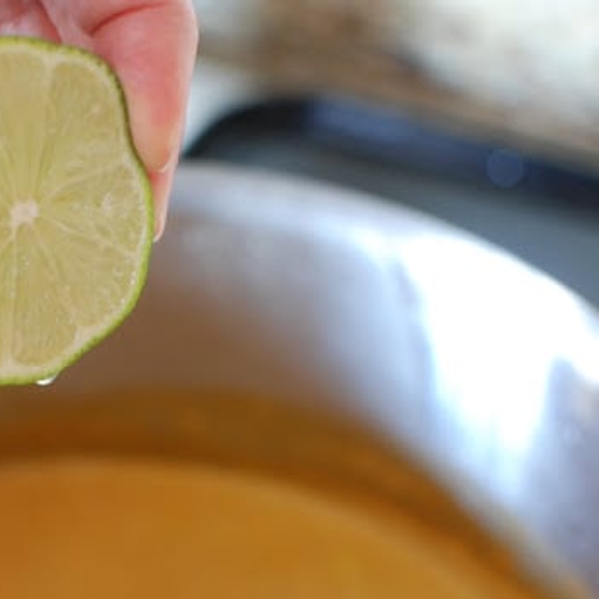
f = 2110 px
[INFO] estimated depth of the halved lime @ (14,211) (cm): 30.6
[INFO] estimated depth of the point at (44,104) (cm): 30.2
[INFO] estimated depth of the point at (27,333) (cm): 31.8
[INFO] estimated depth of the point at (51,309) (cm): 31.8
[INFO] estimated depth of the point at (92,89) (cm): 30.7
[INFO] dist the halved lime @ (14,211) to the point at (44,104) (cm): 1.6
